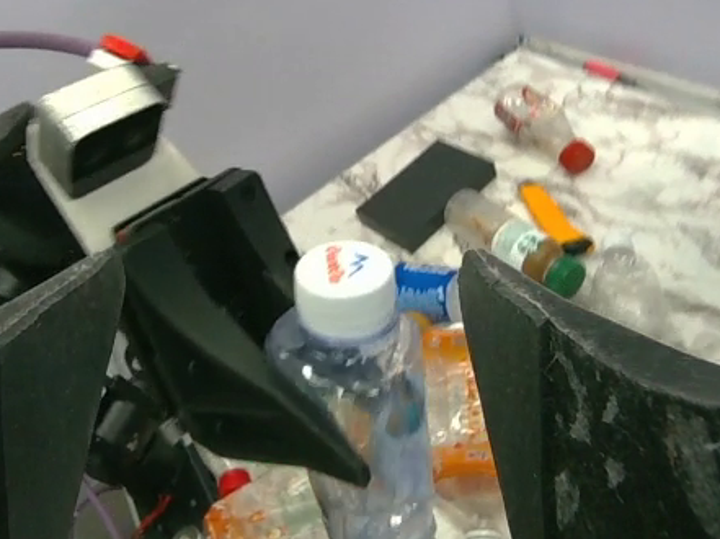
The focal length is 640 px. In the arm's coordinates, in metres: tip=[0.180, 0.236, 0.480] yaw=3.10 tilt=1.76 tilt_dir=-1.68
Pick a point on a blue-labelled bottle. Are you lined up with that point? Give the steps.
Blue-labelled bottle: at (343, 343)
Spot straight below the gripper: (431, 518)
Error right in the picture ≈ -0.005 m
Error up in the picture ≈ 0.021 m
Picture right, in the arm's axes = (cos(yaw), sin(yaw)) = (cos(3.10), sin(3.10)) = (-0.999, 0.042)
Picture up, in the arm's axes = (-sin(yaw), cos(yaw)) = (-0.042, -0.999)
Move = error right × picture right + error up × picture up = -0.005 × (-0.999, 0.042) + 0.021 × (-0.042, -0.999) = (0.004, -0.021) m
Target = tip + move = (0.180, 0.236) + (0.004, -0.021) = (0.184, 0.215) m
Distance to move = √(0.004² + (-0.021)²) = 0.021 m
Lined up (within 0.02 m)? 0.021 ≥ 0.02, so no
